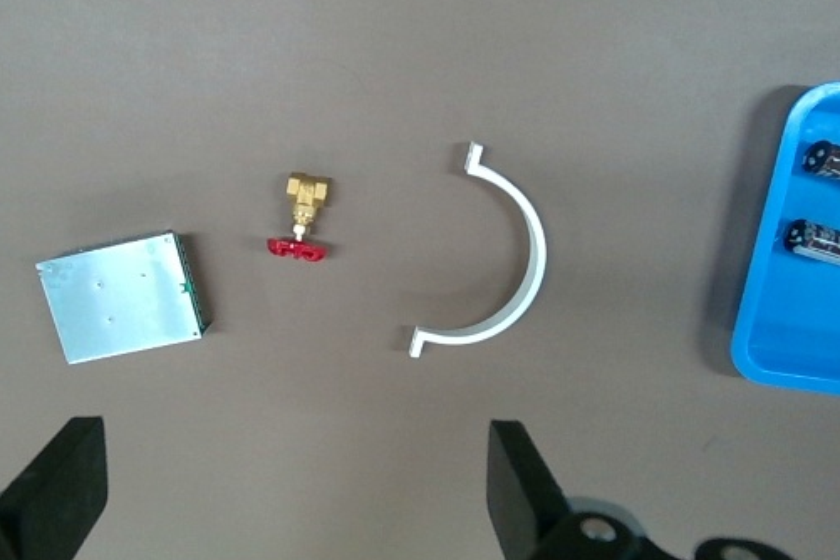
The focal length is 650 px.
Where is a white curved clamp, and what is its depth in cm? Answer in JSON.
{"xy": [512, 311], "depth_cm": 57.7}
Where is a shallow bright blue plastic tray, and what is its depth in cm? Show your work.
Location: (803, 312)
Edges: (799, 101), (799, 388)
Size in pixels = 388 - 101 = 287 px
Real size ≈ 24.8 cm
Distance from the camera = focal length · real size / size in pixels = 650 · 24.8 / 287 = 56.2 cm
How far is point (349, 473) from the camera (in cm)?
63.4
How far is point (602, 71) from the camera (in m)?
0.555
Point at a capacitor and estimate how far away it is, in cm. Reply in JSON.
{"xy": [822, 243], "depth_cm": 54.1}
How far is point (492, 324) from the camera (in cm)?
58.2
